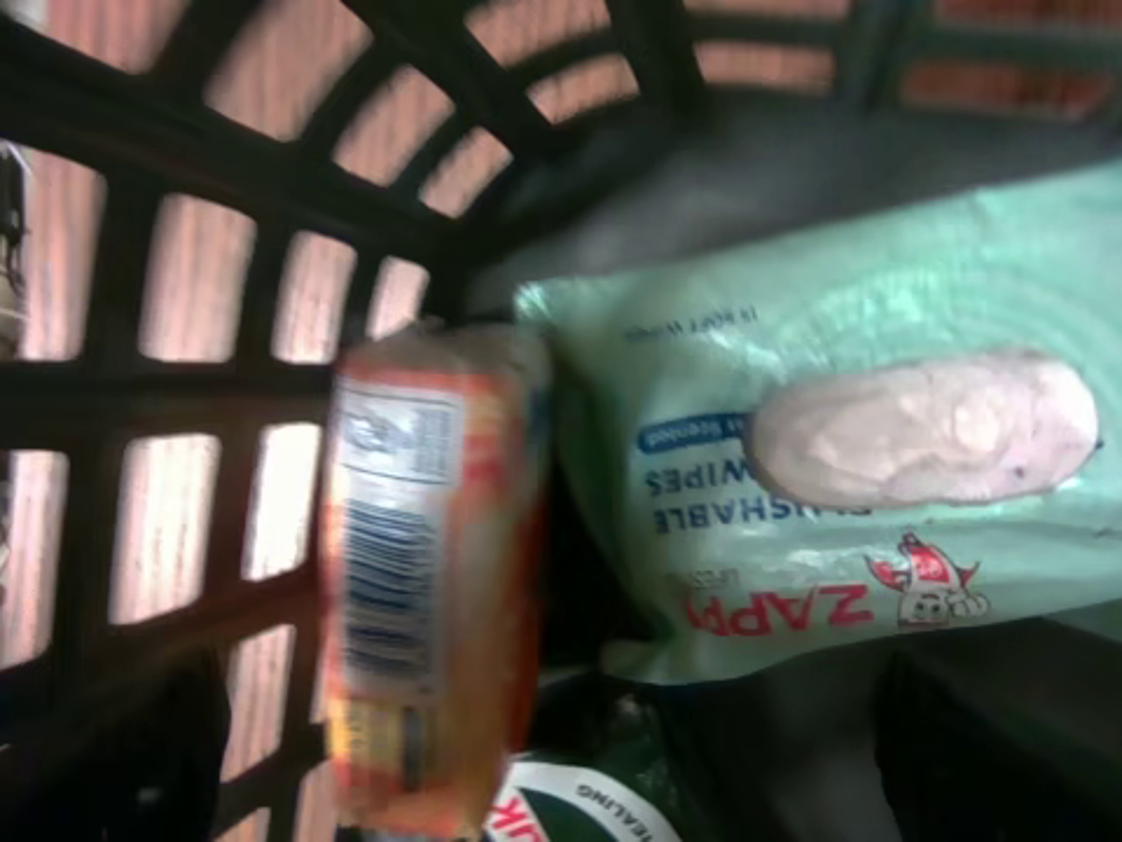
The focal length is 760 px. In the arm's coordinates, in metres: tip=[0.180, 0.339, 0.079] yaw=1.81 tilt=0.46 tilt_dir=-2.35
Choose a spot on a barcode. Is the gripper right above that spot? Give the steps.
Barcode: at (389, 536)
Going straight down, the gripper lands at: (593, 600)
Error right in the image ≈ -0.023 m
Error up in the image ≈ 0.017 m
Image right, in the arm's axes = (cos(yaw), sin(yaw)) = (cos(1.81), sin(1.81)) = (-0.237, 0.972)
Image up, in the arm's axes = (-sin(yaw), cos(yaw)) = (-0.972, -0.237)
Move = error right * image right + error up * image up = -0.023 * (-0.237, 0.972) + 0.017 * (-0.972, -0.237) = (-0.011, -0.026) m
New position = tip + move = (0.180, 0.339) + (-0.011, -0.026) = (0.169, 0.313) m
Length of the move = sqrt((-0.011)^2 + (-0.026)^2) = 0.028 m
Lined up (within 0.02 m)? 0.028 >= 0.02, so no
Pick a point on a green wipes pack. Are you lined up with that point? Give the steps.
Green wipes pack: at (1102, 267)
Going straight down, the gripper lands at: (593, 600)
Error right in the image ≈ 0.070 m
Error up in the image ≈ 0.055 m
Image right, in the arm's axes = (cos(yaw), sin(yaw)) = (cos(1.81), sin(1.81)) = (-0.237, 0.972)
Image up, in the arm's axes = (-sin(yaw), cos(yaw)) = (-0.972, -0.237)
Move = error right * image right + error up * image up = 0.070 * (-0.237, 0.972) + 0.055 * (-0.972, -0.237) = (-0.070, 0.055) m
New position = tip + move = (0.180, 0.339) + (-0.070, 0.055) = (0.110, 0.394) m
Length of the move = sqrt((-0.070)^2 + 0.055^2) = 0.089 m
Lined up (within 0.02 m)? 0.089 >= 0.02, so no
